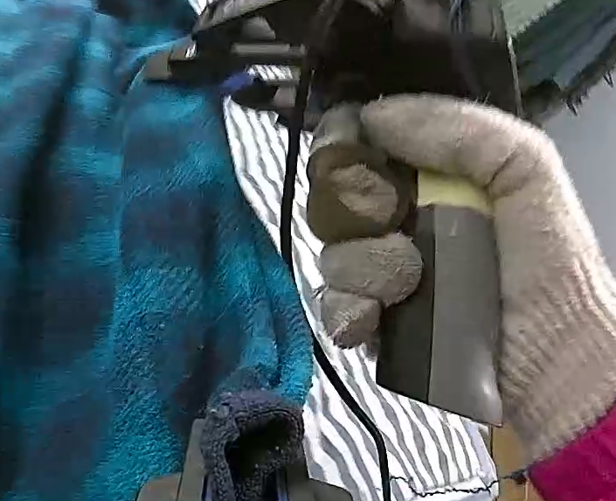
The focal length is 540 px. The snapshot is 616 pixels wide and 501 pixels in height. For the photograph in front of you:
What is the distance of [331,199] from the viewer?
0.610ft

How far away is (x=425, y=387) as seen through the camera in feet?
0.545

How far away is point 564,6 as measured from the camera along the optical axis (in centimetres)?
222.7

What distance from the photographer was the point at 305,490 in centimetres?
9.3

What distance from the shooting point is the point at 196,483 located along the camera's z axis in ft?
0.290

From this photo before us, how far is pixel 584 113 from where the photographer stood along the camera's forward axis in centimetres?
303.3

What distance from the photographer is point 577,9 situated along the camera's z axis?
2201mm

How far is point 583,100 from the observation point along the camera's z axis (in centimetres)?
302.7

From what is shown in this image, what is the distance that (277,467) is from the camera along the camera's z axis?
0.098 metres
